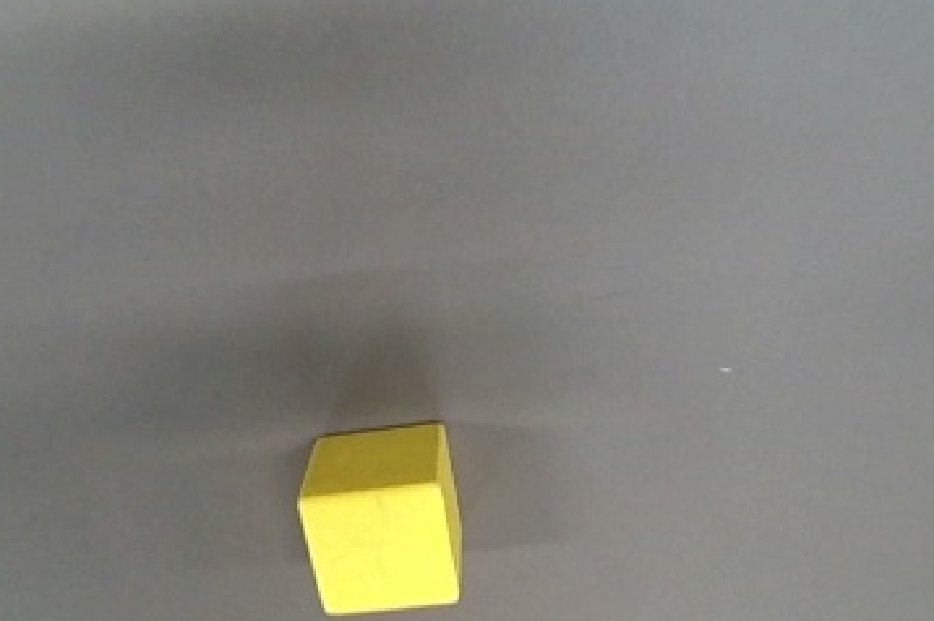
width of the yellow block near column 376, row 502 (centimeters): 5.3
